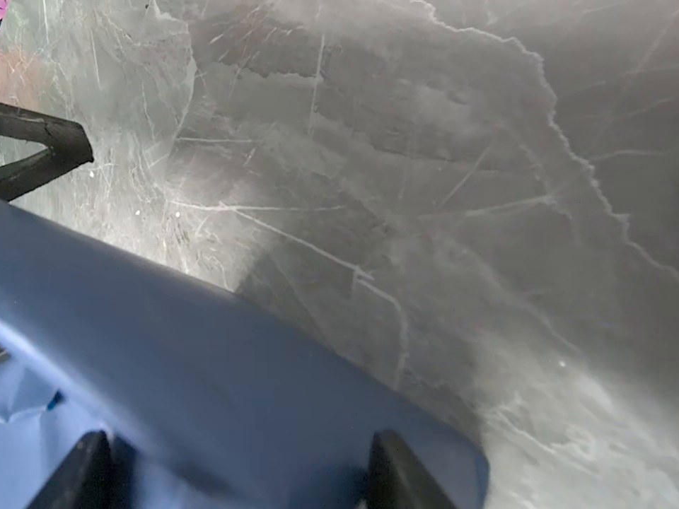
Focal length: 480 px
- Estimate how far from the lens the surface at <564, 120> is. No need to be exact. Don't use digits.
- one hundred eighty-six millimetres
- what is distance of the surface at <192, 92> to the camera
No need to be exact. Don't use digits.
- two hundred eighty-four millimetres
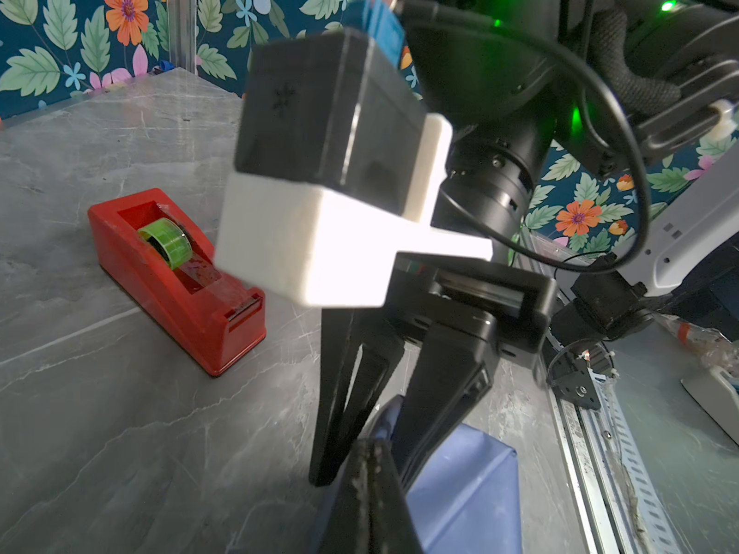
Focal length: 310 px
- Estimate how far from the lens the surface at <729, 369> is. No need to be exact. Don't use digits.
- five hundred fifty-three millimetres
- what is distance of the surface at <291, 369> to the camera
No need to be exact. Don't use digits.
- three hundred millimetres
